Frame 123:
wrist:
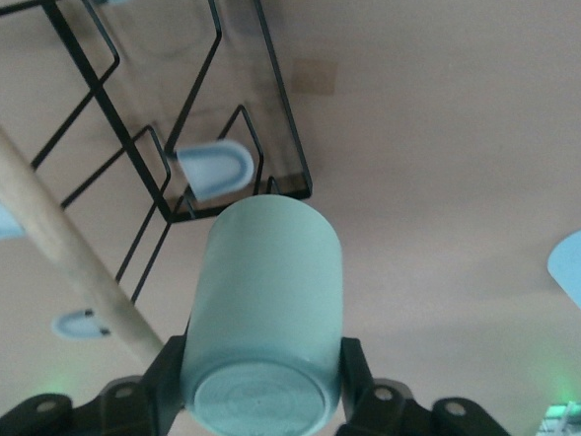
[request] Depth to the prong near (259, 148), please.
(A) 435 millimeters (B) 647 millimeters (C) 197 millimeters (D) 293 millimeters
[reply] D
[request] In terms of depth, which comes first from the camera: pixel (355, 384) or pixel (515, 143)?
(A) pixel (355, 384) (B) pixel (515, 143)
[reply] A
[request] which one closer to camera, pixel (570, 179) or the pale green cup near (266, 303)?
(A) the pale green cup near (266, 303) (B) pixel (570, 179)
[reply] A
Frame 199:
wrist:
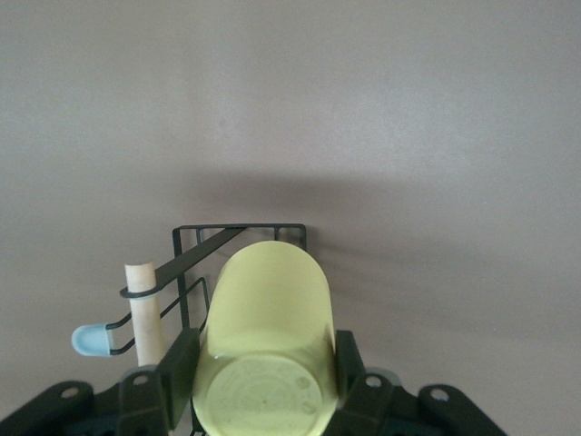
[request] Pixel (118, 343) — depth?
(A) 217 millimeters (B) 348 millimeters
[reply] A
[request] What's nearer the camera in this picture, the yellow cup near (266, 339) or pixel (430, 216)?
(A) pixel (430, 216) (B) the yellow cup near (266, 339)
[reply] B
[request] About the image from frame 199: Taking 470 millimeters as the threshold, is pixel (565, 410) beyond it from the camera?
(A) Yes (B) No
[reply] B
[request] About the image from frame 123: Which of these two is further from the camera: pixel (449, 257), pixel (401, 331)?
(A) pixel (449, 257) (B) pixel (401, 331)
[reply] B
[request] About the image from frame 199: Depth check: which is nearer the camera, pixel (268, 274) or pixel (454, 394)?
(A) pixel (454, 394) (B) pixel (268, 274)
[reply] A
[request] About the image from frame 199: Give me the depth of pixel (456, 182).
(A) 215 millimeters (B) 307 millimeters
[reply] B
